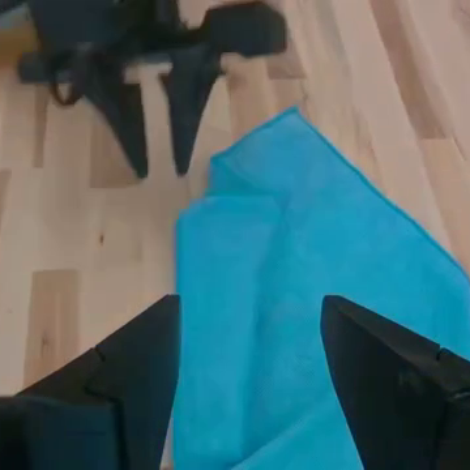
Measured from the fingertips, the turquoise towel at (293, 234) is 25.9 centimeters away.
